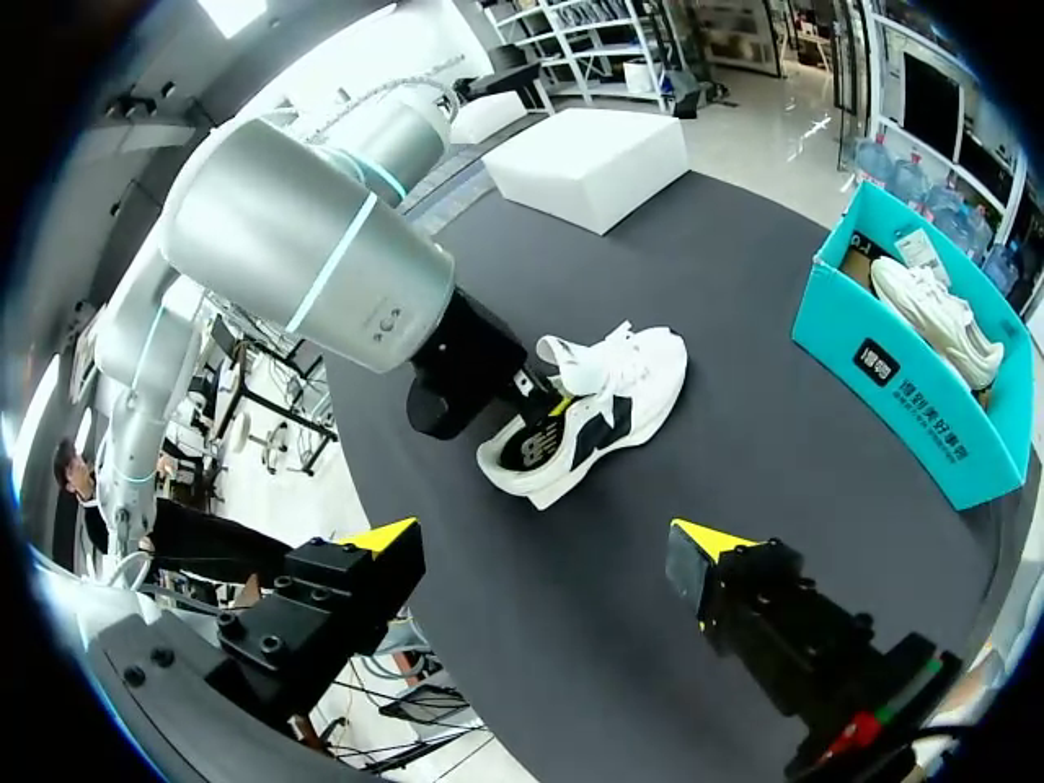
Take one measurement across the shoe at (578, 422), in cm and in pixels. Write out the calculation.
Physical span ~ 24.1 cm
Edge pixels: (533, 503), (631, 330)
Span in pixels = sqrt((631 - 533)**2 + (503 - 330)**2) = 199 px
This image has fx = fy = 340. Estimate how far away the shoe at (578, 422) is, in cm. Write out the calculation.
Distance from the camera = focal length * physical span / span in pixels = 340 * 24.1 / 199 = 41.2 cm
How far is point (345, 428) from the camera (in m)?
0.654
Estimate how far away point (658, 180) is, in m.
0.577
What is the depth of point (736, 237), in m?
0.489
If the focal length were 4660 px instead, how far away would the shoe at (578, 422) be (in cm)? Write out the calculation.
Distance from the camera = focal length * physical span / span in pixels = 4660 * 24.1 / 199 = 564.4 cm
